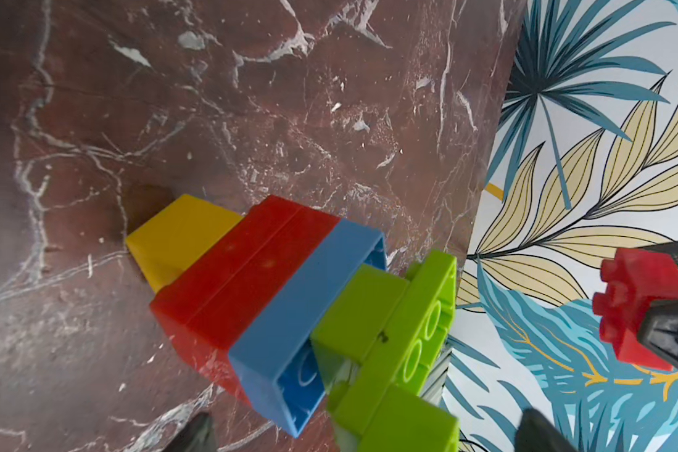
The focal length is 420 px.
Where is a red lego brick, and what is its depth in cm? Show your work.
Pixel: (640, 277)
Edge pixels: (626, 362), (654, 253)
Span in the image = √((654 - 626)² + (362 - 253)²) = 113 px
Actual span ≈ 4.3 cm
Distance = focal length · actual span / span in the image = 420 · 4.3 / 113 = 16.0 cm
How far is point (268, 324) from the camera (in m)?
0.131
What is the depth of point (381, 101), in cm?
34.3
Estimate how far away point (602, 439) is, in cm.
67.0
